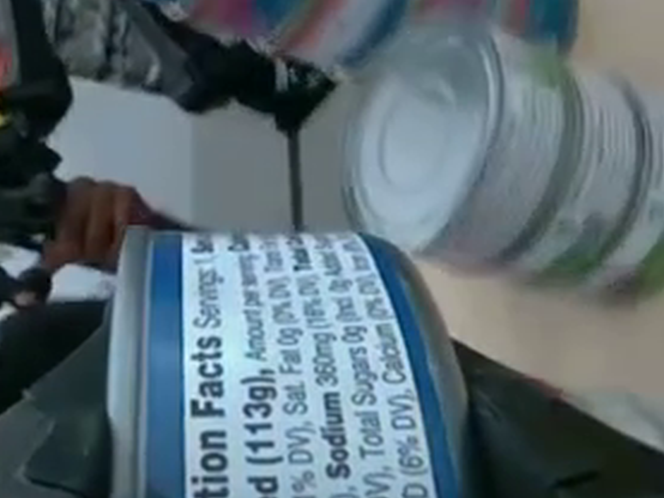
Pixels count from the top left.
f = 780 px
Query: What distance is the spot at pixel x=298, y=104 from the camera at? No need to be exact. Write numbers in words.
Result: Eighty-six centimetres
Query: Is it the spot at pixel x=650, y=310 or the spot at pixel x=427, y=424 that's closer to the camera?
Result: The spot at pixel x=427, y=424
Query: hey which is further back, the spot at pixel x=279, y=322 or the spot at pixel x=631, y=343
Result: The spot at pixel x=631, y=343
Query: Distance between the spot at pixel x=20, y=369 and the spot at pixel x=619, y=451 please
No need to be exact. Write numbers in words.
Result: Eighty-three centimetres
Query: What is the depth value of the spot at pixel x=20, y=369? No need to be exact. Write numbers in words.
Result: Eighty-one centimetres
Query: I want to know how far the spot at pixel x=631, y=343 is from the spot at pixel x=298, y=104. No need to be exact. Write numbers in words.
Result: Sixty-one centimetres
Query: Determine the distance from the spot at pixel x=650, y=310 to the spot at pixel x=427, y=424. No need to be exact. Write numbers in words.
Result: Twenty-four centimetres
